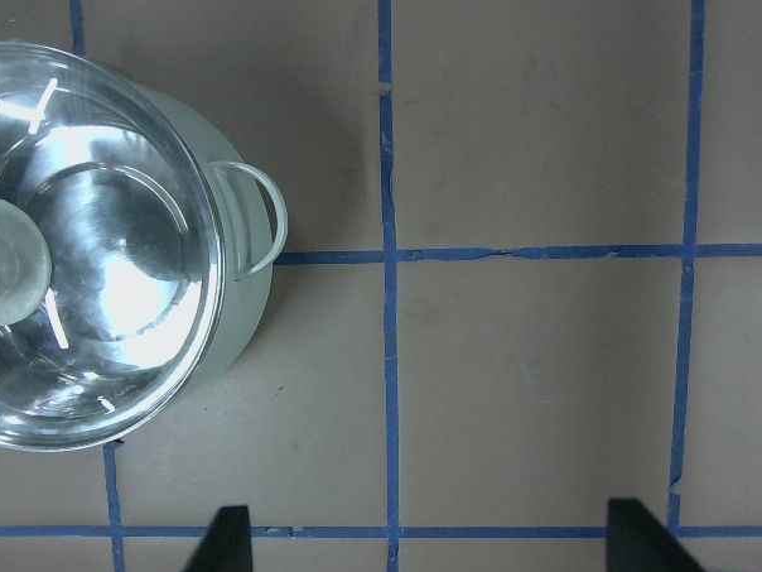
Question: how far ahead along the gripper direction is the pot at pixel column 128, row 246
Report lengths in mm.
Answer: About 283 millimeters.

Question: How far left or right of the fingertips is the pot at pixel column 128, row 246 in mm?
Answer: Left by 202 millimeters.

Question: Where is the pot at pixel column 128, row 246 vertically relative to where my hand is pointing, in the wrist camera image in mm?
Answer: Up by 74 millimeters.

